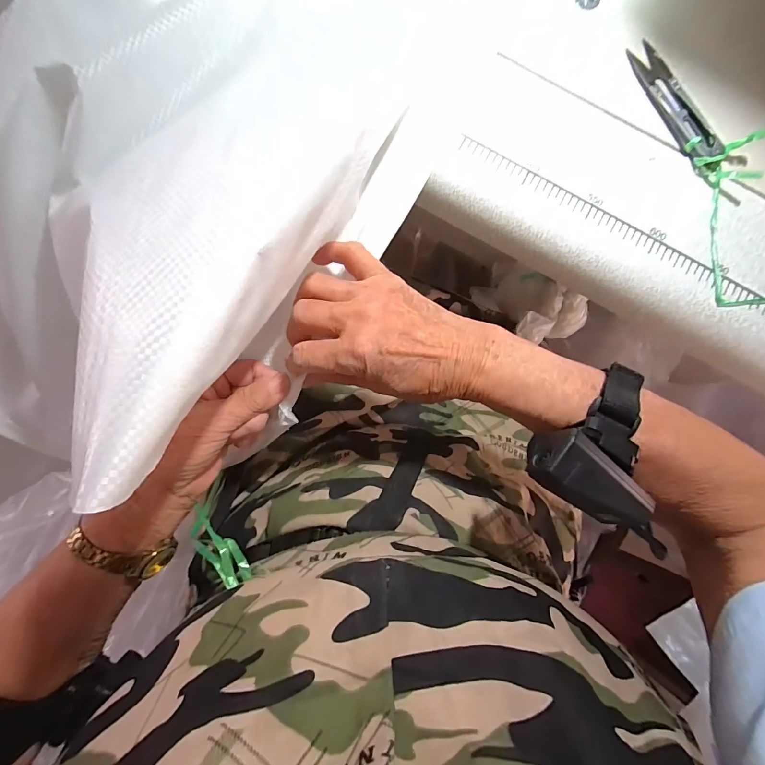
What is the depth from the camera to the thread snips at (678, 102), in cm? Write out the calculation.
Edges: (628, 50), (705, 158)
Real span across the view ≈ 9.3 cm
Span in the image = √((705 - 628)² + (158 - 50)²) = 133 px
Focal length ≈ 370 px
Depth = focal length × real span / span in the image = 370 × 9.3 / 133 = 25.9 cm
